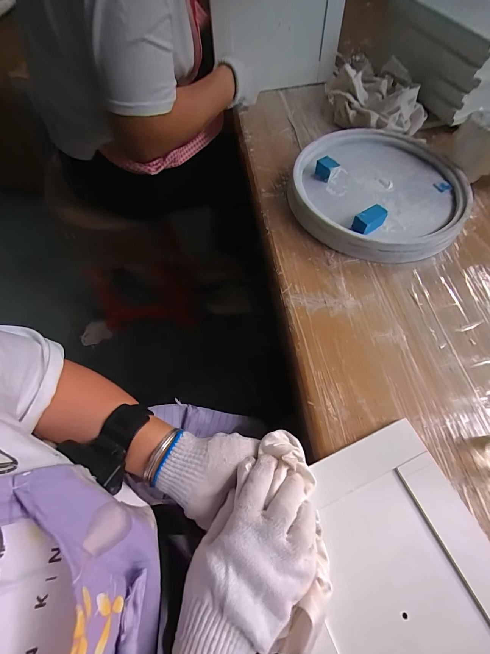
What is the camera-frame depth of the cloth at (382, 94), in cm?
59.8
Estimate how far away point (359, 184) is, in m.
0.488
